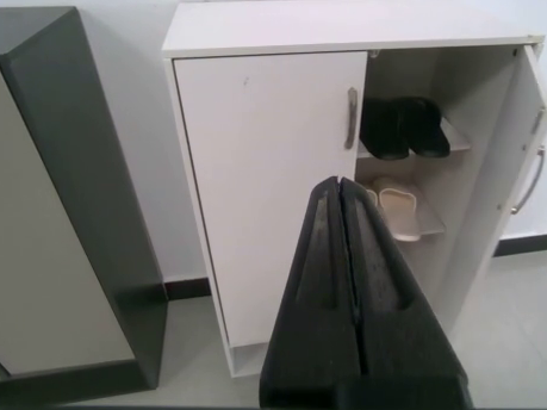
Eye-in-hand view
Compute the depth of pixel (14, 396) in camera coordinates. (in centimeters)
99.4 centimetres
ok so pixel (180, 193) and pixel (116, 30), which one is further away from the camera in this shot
pixel (180, 193)
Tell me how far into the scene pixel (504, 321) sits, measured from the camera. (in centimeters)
110.9 centimetres
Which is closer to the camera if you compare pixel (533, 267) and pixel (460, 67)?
pixel (460, 67)
